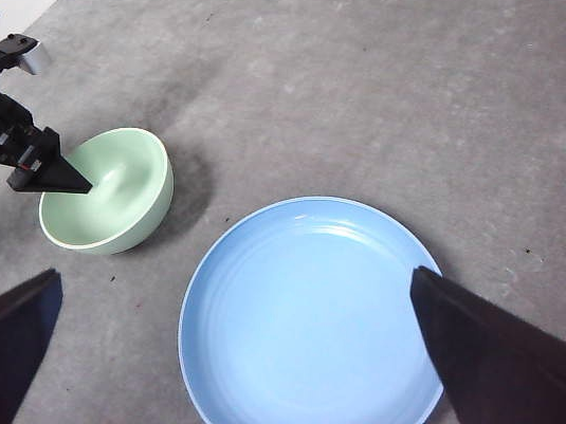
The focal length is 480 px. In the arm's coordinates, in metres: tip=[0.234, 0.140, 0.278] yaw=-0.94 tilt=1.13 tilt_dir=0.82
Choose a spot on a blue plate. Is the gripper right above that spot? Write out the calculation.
Blue plate: at (312, 313)
Going straight down, the gripper lands: below the picture
Gap right in the picture ≈ -0.029 m
Gap up in the picture ≈ 0.098 m
Picture right, in the arm's axes = (cos(yaw), sin(yaw)) = (cos(-0.94), sin(-0.94)) = (0.590, -0.808)
Picture up, in the arm's axes = (-sin(yaw), cos(yaw)) = (0.808, 0.590)
Move = gap right × picture right + gap up × picture up = -0.029 × (0.590, -0.808) + 0.098 × (0.808, 0.590) = (0.062, 0.081) m
Target = tip + move = (0.234, 0.140) + (0.062, 0.081) = (0.296, 0.221) m
Distance to move = √(0.062² + 0.081²) = 0.102 m
Lined up (within 0.02 m)? 0.102 ≥ 0.02, so no
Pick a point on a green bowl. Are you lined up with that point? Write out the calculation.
Green bowl: at (106, 194)
Going straight down, the gripper lands: below the picture
Gap right in the picture ≈ -0.236 m
Gap up in the picture ≈ 0.260 m
Picture right, in the arm's axes = (cos(yaw), sin(yaw)) = (cos(-0.94), sin(-0.94)) = (0.590, -0.808)
Picture up, in the arm's axes = (-sin(yaw), cos(yaw)) = (0.808, 0.590)
Move = gap right × picture right + gap up × picture up = -0.236 × (0.590, -0.808) + 0.260 × (0.808, 0.590) = (0.071, 0.344) m
Target = tip + move = (0.234, 0.140) + (0.071, 0.344) = (0.305, 0.484) m
Distance to move = √(0.071² + 0.344²) = 0.351 m
Lined up (within 0.02 m)? 0.351 ≥ 0.02, so no
